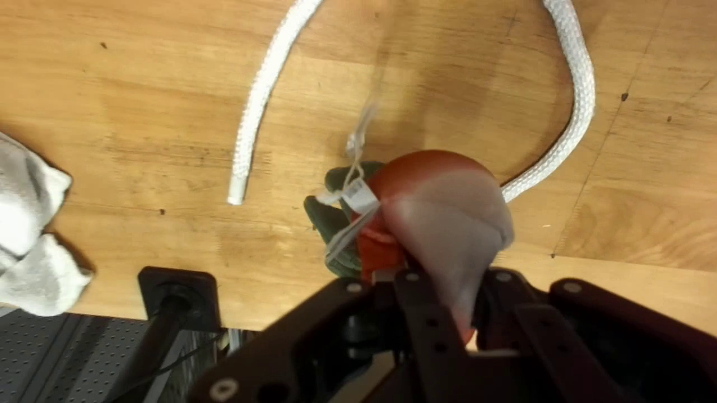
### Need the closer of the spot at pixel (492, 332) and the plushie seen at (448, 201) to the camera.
the spot at pixel (492, 332)

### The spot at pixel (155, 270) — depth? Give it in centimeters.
40.9 centimetres

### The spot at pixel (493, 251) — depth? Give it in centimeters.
14.7 centimetres

